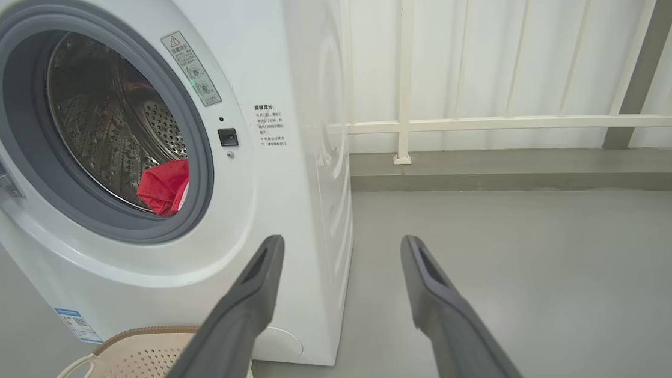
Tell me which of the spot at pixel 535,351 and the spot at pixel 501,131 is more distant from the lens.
the spot at pixel 501,131

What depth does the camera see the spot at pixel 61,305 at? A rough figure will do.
0.56m

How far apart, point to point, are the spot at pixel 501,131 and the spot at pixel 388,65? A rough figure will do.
0.58m

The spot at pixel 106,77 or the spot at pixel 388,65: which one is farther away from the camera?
the spot at pixel 388,65

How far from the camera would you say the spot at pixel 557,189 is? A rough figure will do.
1.13m

